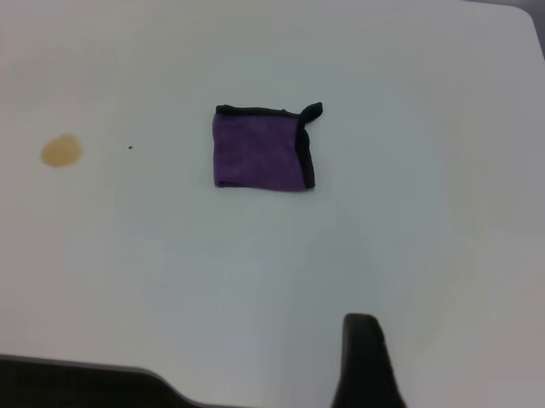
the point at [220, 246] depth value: 530 mm
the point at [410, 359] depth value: 478 mm
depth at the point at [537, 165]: 607 mm
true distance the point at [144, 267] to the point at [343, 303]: 199 mm
